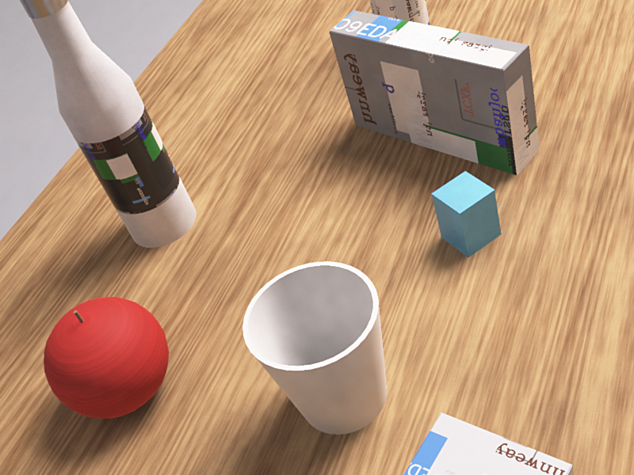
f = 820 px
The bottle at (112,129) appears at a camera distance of 61.5 centimetres.
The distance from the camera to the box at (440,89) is 63.5 centimetres.
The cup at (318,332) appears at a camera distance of 53.7 centimetres.
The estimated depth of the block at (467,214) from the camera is 57.0 centimetres.
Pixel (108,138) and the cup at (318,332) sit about 22.5 centimetres from each other.
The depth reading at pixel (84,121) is 60.7 centimetres.
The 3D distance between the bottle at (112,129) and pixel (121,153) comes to 2.3 centimetres.
